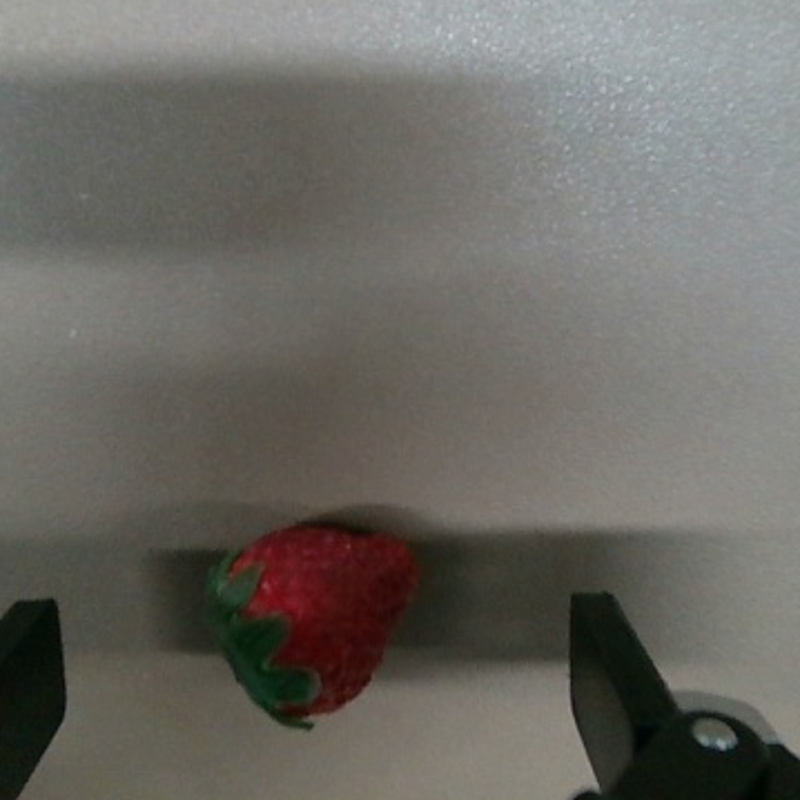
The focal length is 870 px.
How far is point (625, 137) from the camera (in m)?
0.142
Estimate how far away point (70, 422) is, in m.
0.155
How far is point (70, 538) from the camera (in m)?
0.160
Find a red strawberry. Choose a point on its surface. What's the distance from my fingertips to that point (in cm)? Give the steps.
Where the fingertips would meet: at (318, 616), depth ≈ 16.4 cm
Red strawberry: at (308, 605), depth ≈ 14.1 cm
Ahead = object depth − fingertip depth = 14.1 − 16.4 = -2.3 cm
Right of the fingertips ≈ 0.0 cm
Down from the fingertips ≈ -1.0 cm
Distance = √(ahead² + right² + down²) = √((-2.3)² + 0.0² + (-1.0)²) = 2.5 cm
